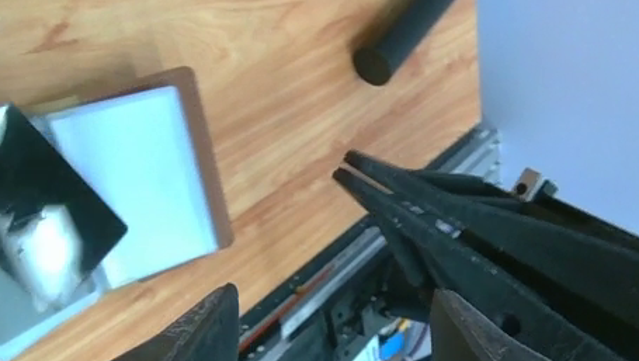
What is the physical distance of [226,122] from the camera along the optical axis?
0.389m

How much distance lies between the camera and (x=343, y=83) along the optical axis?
49.0 centimetres

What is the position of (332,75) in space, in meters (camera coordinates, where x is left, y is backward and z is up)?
(-0.010, -0.477, 0.080)

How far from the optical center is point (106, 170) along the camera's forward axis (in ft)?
0.969

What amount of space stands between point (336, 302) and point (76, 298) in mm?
250

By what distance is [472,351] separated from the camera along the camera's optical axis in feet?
0.325

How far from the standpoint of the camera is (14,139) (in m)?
0.262

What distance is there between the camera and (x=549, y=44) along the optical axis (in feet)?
2.288

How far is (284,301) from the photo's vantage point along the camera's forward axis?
1.505ft

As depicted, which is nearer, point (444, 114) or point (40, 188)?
point (40, 188)

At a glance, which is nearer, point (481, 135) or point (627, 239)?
point (627, 239)

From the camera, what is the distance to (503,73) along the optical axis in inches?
29.22

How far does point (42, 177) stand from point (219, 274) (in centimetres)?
15.1

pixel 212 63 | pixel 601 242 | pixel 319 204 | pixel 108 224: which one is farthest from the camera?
pixel 319 204

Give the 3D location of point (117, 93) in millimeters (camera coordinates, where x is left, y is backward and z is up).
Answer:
(95, -293, 40)

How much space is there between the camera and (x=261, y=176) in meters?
0.422

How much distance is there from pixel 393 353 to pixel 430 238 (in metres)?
0.417

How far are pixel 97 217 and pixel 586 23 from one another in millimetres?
578

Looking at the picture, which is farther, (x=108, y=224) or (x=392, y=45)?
(x=392, y=45)

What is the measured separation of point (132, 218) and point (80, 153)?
40 mm

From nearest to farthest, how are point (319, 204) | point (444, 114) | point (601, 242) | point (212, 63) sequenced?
1. point (601, 242)
2. point (212, 63)
3. point (319, 204)
4. point (444, 114)

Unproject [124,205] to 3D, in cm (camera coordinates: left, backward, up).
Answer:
(9.6, -30.1, -1.3)

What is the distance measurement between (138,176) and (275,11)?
167 millimetres
